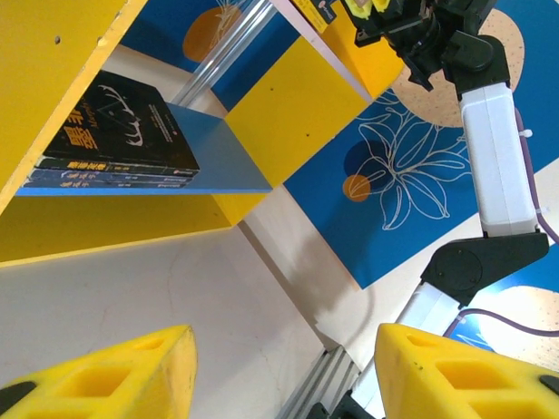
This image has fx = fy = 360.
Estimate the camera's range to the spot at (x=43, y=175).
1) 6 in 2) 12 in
2)
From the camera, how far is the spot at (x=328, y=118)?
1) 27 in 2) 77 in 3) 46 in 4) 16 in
1)
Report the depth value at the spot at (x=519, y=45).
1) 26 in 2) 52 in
1)
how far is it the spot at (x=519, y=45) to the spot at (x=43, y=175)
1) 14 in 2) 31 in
2)
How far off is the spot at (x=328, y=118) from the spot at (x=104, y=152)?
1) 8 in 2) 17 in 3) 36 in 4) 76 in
2)
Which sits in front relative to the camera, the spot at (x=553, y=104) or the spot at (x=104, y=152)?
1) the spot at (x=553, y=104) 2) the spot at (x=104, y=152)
2)
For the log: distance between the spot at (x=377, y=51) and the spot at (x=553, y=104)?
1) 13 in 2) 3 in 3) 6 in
1)
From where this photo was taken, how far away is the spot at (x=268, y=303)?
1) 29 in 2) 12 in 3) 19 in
1)
